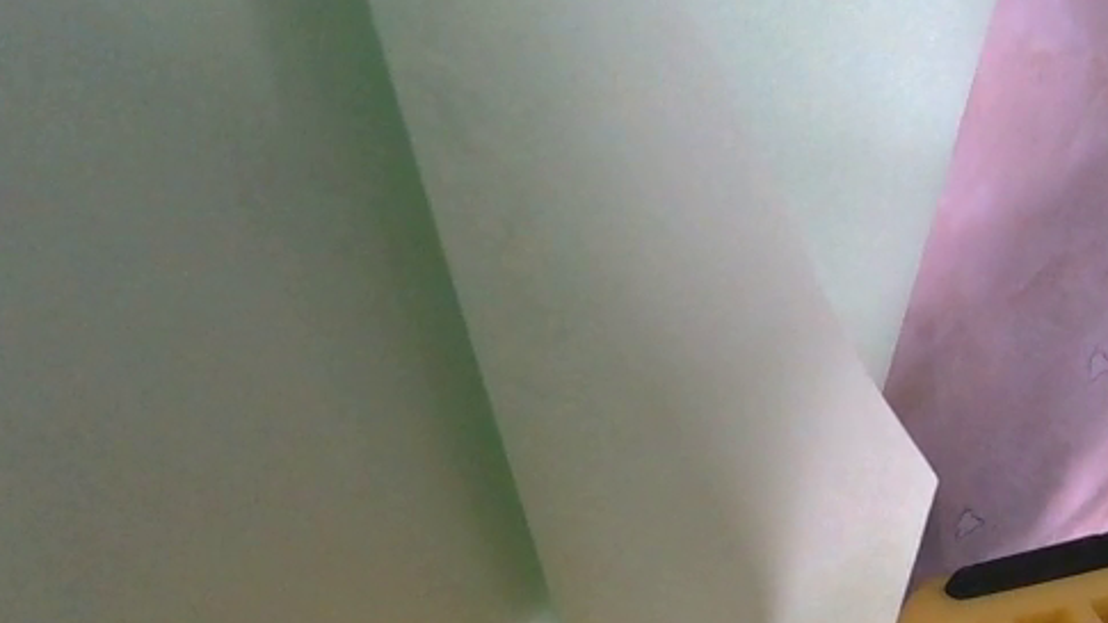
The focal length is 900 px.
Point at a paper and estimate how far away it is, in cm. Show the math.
Pixel: (723, 489)
Edges: (492, 399), (822, 294)
Span in the image = sqrt((822 - 492)**2 + (399 - 294)**2) = 346 px
Real span ~ 3.4 cm
Depth = focal length * real span / span in the image = 900 * 3.4 / 346 = 8.8 cm
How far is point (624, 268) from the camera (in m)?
0.076
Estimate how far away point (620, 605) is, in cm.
9.1
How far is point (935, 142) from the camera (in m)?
0.115
